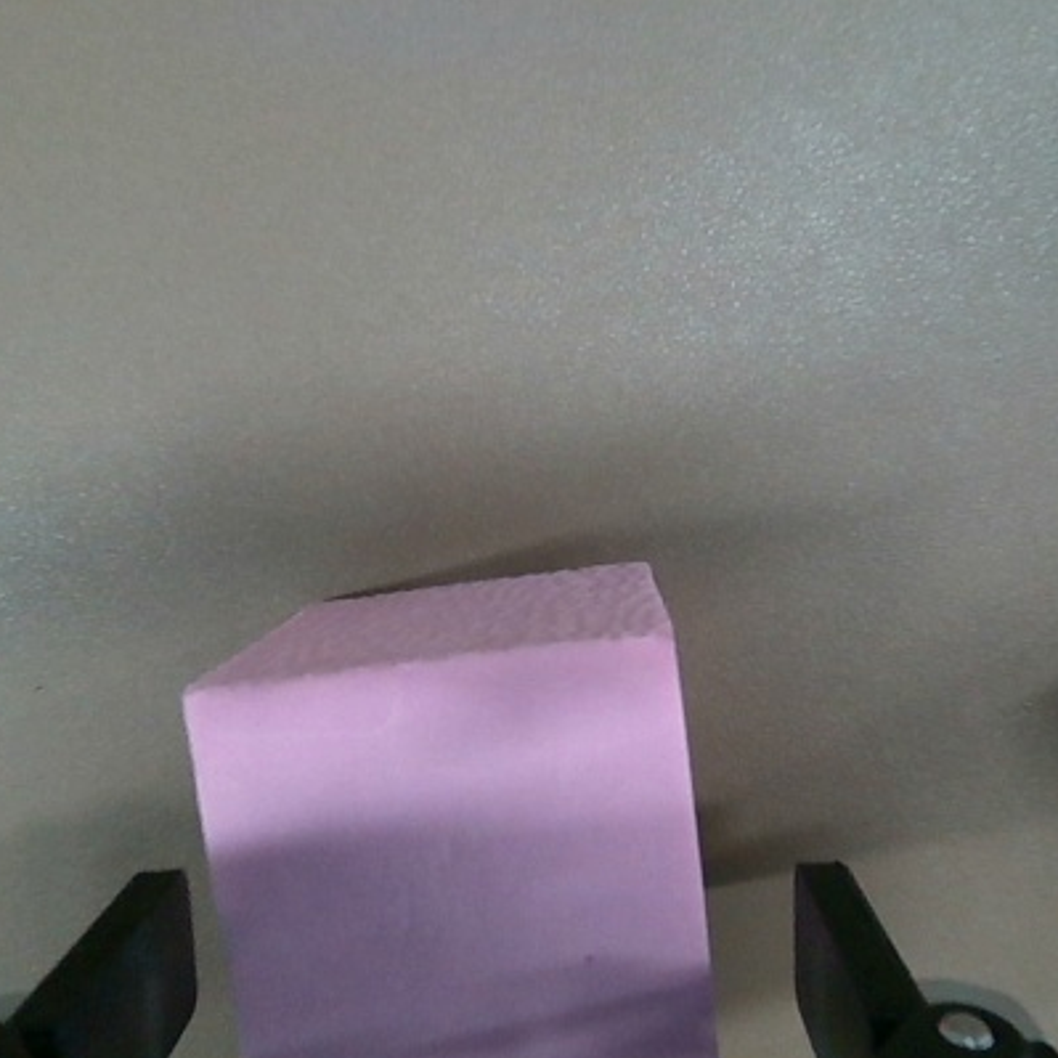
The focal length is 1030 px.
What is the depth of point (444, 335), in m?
0.173
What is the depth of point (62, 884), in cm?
19.0
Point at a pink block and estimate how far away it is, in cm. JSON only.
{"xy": [446, 780], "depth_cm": 12.1}
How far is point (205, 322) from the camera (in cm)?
17.5
